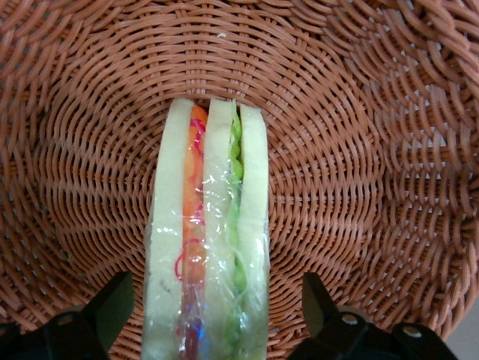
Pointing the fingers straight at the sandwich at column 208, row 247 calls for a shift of 0.1 centimetres left and 3.4 centimetres up.
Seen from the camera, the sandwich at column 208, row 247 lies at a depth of 11.7 centimetres.
